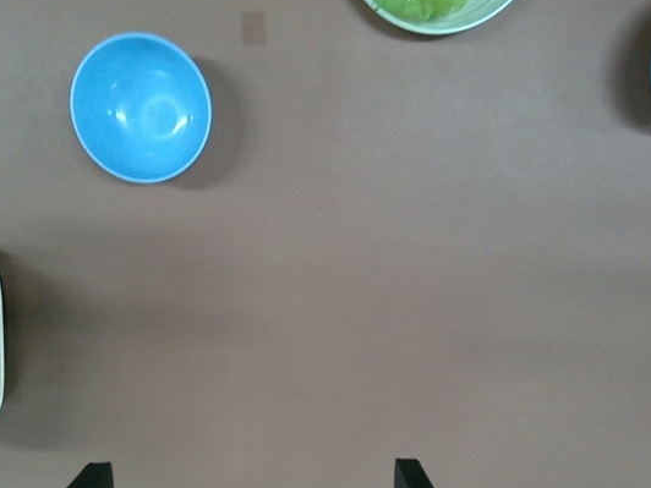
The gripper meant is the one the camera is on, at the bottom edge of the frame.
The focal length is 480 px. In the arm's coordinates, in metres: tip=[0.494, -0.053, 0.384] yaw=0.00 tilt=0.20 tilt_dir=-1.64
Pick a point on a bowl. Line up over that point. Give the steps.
Bowl: at (140, 94)
Where the gripper would land: (281, 247)
Error right in the image ≈ -0.143 m
Error up in the image ≈ 0.163 m
Image right, in the arm's axes = (cos(yaw), sin(yaw)) = (cos(0.00), sin(0.00)) = (1.000, 0.000)
Image up, in the arm's axes = (-sin(yaw), cos(yaw)) = (0.000, 1.000)
Move = error right × image right + error up × image up = -0.143 × (1.000, 0.000) + 0.163 × (0.000, 1.000) = (-0.143, 0.163) m
Target = tip + move = (0.494, -0.053) + (-0.143, 0.163) = (0.351, 0.110) m
Distance to move = √((-0.143)² + 0.163²) = 0.217 m
Lined up to begin with (within 0.02 m)? 0.217 ≥ 0.02, so no
